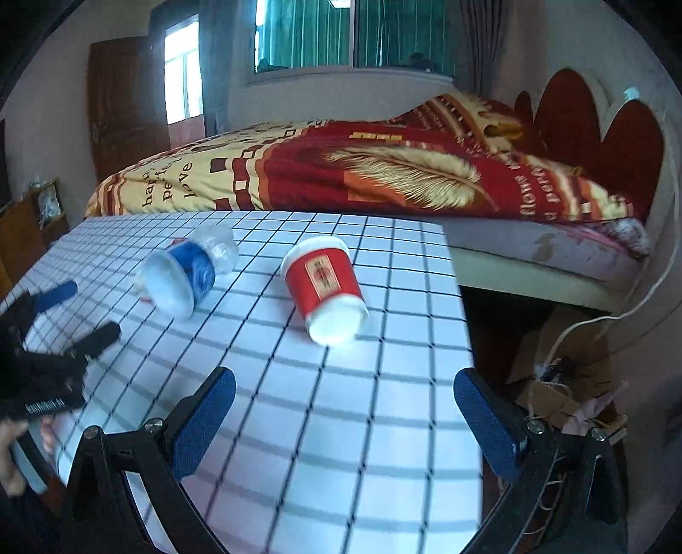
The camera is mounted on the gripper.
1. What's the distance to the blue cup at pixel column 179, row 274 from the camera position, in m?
0.216
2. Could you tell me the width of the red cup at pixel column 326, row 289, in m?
0.058
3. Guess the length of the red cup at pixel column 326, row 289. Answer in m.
0.100
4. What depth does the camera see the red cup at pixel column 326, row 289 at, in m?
0.209
